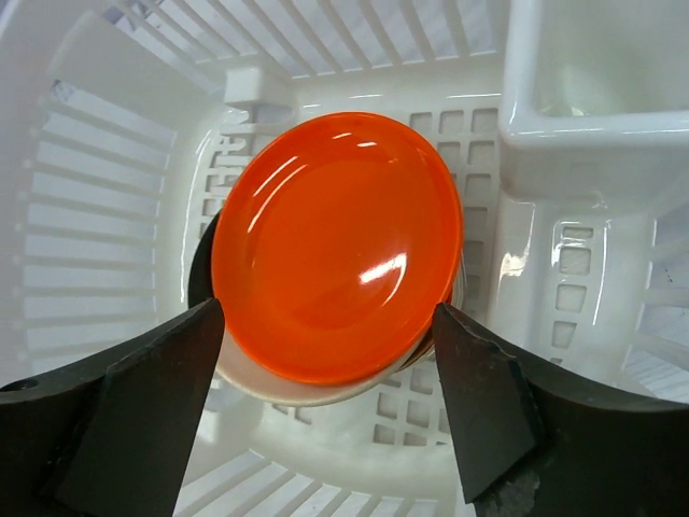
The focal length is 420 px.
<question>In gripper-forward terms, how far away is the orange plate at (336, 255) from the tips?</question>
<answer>That'd be 7.2 centimetres.</answer>
